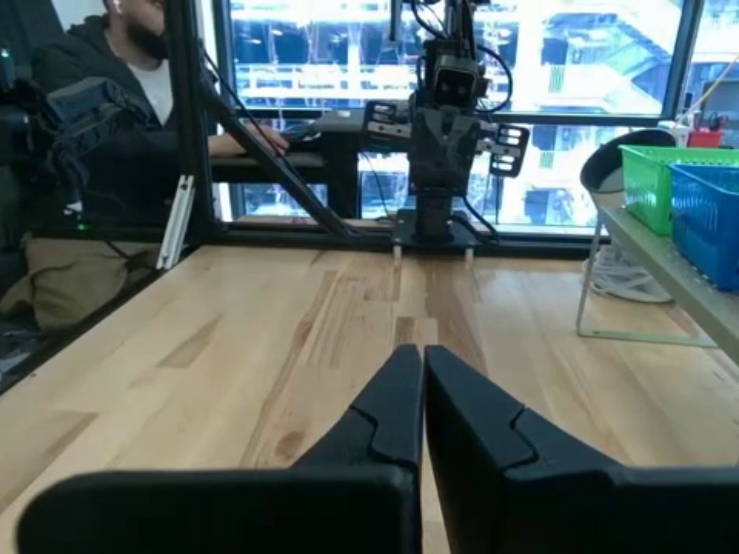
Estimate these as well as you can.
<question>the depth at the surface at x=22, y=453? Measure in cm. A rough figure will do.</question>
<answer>About 34 cm.</answer>
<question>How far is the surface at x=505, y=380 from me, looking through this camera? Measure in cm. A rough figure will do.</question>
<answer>About 43 cm.</answer>
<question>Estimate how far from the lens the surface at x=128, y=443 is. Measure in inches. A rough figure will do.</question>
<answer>About 14 in.</answer>
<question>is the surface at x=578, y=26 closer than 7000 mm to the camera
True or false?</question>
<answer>True.</answer>
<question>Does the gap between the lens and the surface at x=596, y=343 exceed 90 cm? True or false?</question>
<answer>False.</answer>
